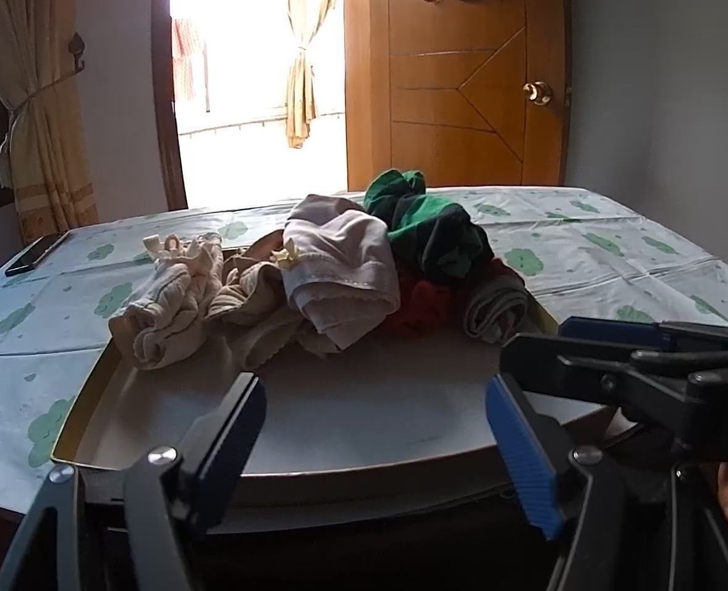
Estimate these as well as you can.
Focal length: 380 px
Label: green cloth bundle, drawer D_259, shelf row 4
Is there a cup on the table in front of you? No, there isn't.
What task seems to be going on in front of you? Rolled or bundled cloth items are being handled in a shallow tray on a table.
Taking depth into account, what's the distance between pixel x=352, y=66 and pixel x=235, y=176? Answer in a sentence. My estimate is 1.597 m.
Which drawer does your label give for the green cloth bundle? Drawer D_259
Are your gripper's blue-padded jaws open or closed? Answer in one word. Open
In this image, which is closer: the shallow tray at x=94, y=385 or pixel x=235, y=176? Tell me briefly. The shallow tray at x=94, y=385.
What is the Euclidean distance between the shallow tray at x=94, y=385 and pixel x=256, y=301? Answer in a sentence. The distance is about 0.126 m.
